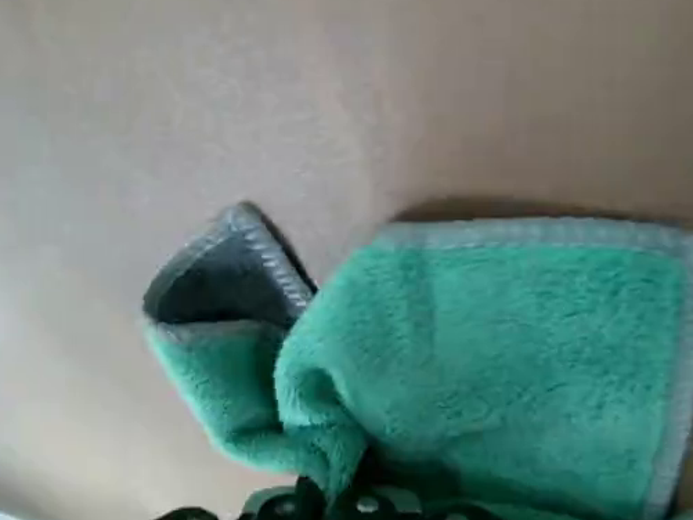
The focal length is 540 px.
(1) How far apart, point to point, are point [571, 209] and the green cloth seen at [511, 365] (m)? Reply in plain English.
Solution: 0.033 m
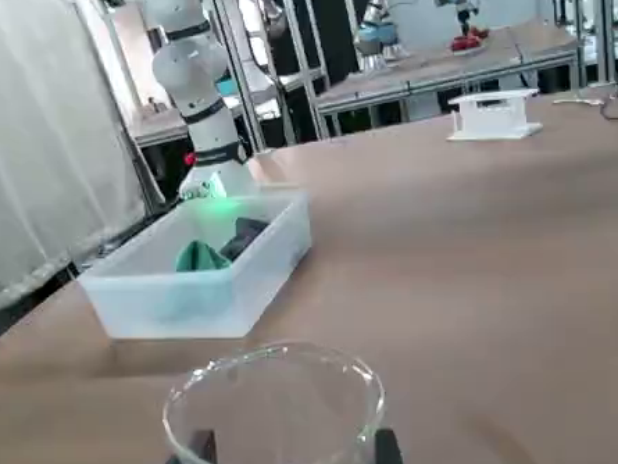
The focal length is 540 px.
(2) How far apart, point to point, are point [36, 109] and point [585, 157] (m)? Reply in plain English.
Solution: 1.661 m
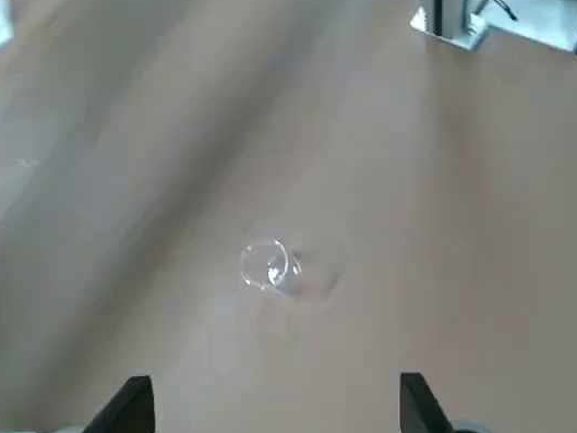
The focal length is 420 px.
(3) How far apart, point to point, are point [508, 410] and point [112, 336] (m)? Reply in plain English.
Solution: 0.435 m
